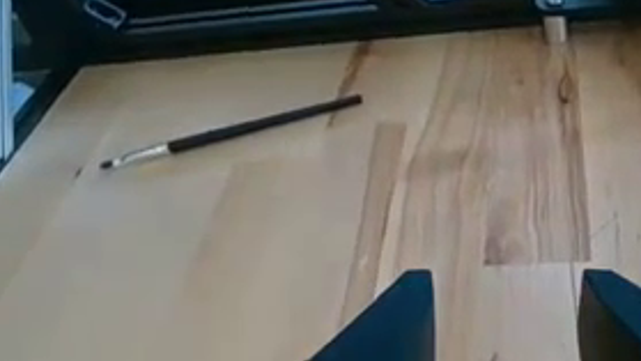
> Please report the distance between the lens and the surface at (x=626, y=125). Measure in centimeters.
I'd estimate 33.5 cm.
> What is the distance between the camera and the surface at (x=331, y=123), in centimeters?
39.6 cm or so.
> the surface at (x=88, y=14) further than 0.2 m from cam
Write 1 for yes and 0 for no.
1
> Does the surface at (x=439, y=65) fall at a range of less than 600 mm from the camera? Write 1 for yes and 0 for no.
1
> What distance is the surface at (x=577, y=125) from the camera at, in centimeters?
Maybe 34.4 cm.
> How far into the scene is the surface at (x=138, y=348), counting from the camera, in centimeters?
Approximately 31.8 cm.
